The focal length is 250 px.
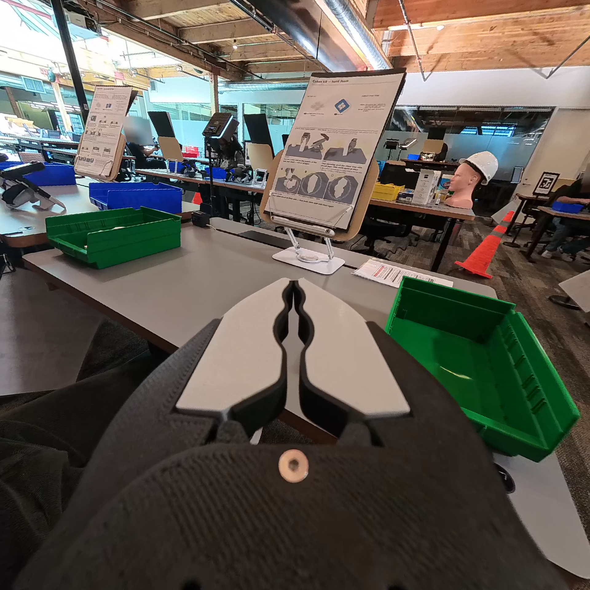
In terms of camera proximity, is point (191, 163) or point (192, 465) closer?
point (192, 465)

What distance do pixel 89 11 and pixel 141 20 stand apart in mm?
871

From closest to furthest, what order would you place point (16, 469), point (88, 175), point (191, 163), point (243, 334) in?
1. point (243, 334)
2. point (16, 469)
3. point (88, 175)
4. point (191, 163)

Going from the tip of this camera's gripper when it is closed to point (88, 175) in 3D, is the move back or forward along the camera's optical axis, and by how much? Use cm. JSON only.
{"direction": "forward", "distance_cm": 110.2}

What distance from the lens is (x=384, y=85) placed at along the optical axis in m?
0.67

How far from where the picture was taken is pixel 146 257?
767mm

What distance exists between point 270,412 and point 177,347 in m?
0.42

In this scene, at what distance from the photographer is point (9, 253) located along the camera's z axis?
71.7 cm

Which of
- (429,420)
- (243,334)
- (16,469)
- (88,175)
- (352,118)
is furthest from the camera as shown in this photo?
(88,175)

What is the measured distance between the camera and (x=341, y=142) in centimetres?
70.0

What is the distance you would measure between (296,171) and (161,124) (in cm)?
272.2

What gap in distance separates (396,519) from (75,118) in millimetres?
7481

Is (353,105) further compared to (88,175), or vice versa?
(88,175)

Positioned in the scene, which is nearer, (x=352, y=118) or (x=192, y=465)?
(x=192, y=465)

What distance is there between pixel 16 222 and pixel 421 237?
14.871 feet

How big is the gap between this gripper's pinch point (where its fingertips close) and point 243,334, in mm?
63

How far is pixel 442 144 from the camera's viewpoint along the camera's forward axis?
4.74m

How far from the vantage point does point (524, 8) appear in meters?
3.52

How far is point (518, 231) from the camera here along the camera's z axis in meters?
4.53

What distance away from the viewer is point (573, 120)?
499.2 cm

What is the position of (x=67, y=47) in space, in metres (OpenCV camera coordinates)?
(-1.345, -1.463, 1.463)

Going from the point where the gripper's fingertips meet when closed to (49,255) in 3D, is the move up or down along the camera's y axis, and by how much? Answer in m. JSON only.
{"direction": "up", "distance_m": 0.105}

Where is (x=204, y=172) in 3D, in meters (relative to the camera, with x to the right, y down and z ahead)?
(-1.002, -1.357, 2.750)

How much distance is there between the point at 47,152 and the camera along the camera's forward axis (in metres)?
3.91

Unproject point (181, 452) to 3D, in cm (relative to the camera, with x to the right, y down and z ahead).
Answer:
(-2.6, 3.6, 5.6)

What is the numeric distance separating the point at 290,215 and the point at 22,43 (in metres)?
7.06

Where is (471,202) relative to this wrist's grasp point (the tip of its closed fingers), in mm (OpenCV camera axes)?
(1353, -704, 1755)
